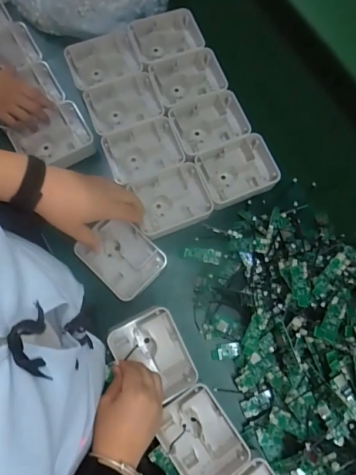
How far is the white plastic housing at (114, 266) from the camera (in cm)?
58.0
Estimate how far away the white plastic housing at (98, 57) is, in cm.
66.9
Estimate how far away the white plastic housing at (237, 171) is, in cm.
62.3
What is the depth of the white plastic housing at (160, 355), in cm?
52.9
